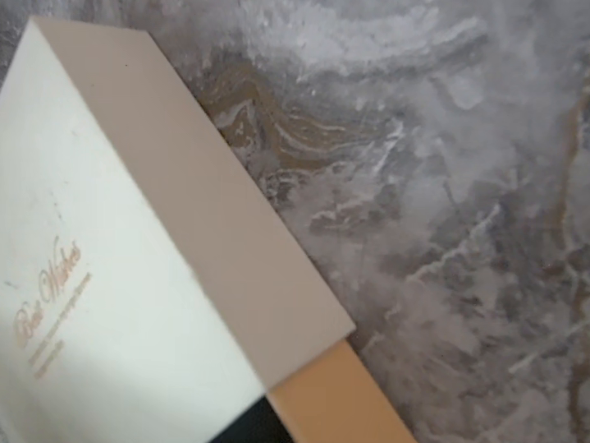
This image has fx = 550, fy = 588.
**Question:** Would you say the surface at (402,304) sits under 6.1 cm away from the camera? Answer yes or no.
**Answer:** no

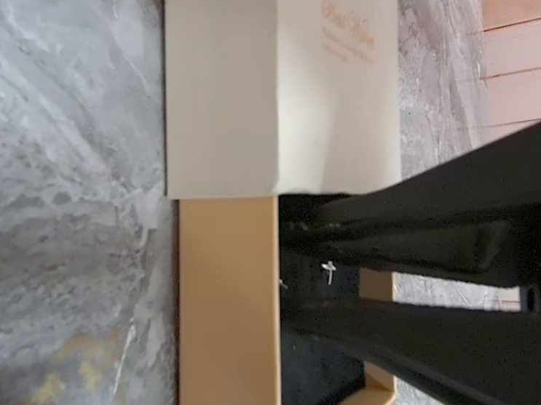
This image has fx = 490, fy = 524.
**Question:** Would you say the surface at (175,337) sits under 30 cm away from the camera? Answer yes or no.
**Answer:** yes

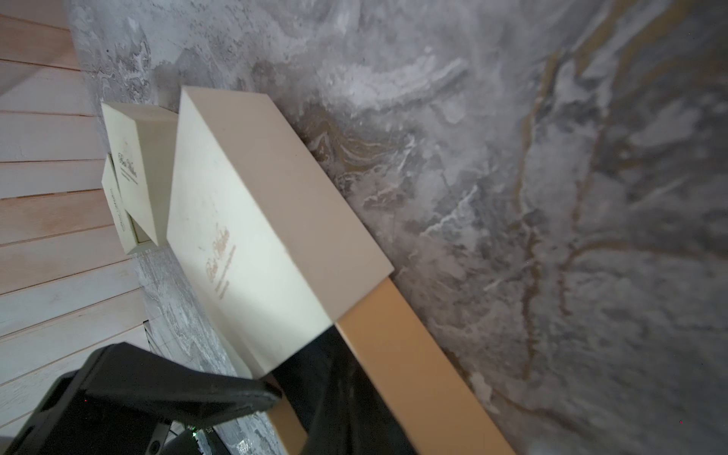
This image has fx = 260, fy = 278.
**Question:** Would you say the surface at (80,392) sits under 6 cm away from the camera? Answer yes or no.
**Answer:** no

